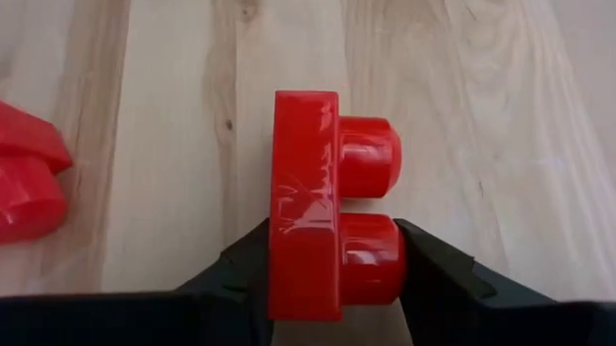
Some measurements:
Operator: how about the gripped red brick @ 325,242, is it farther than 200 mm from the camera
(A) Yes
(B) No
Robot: B
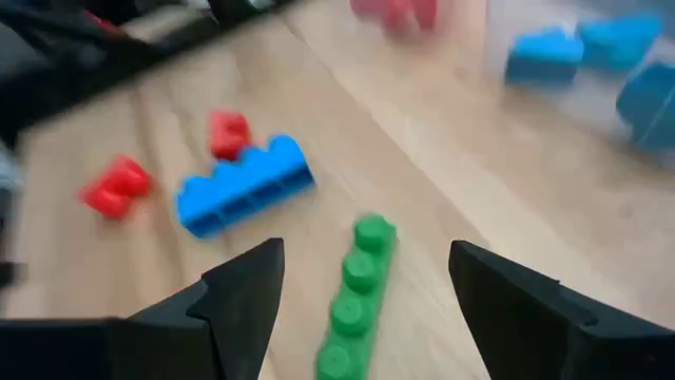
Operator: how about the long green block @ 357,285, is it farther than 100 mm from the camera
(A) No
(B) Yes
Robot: B
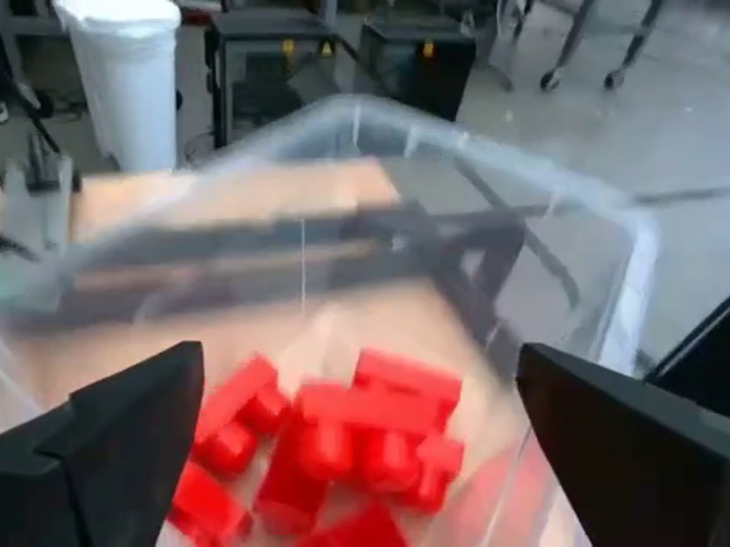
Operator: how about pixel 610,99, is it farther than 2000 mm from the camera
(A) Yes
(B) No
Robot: A
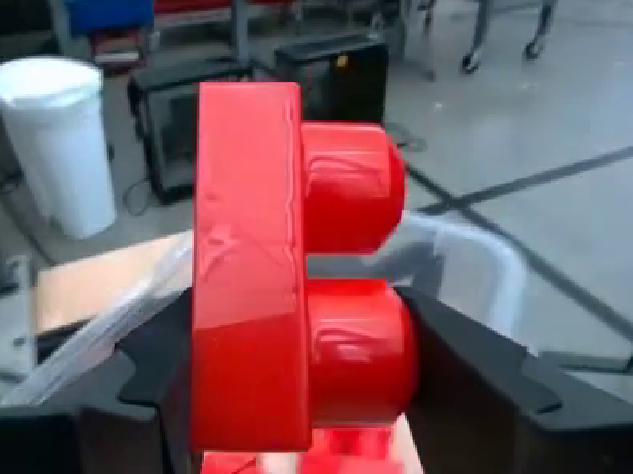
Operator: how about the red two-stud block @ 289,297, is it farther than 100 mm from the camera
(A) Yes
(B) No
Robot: B
